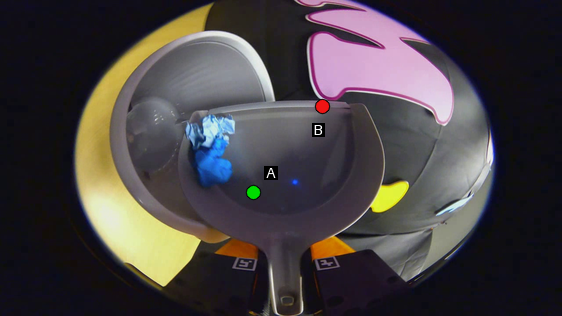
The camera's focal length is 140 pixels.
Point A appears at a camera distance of 141 mm.
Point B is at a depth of 146 mm.
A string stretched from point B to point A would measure 132 mm.
